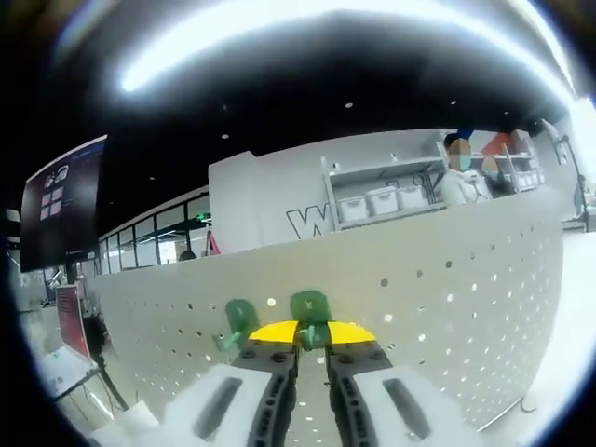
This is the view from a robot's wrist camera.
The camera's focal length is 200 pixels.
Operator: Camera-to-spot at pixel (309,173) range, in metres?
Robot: Estimated at 2.71 meters.
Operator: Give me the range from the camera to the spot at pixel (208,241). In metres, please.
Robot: Approximately 2.44 meters.
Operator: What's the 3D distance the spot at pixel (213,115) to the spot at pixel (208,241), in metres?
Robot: My estimate is 1.64 meters.
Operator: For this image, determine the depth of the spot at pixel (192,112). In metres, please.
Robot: Around 1.65 meters.
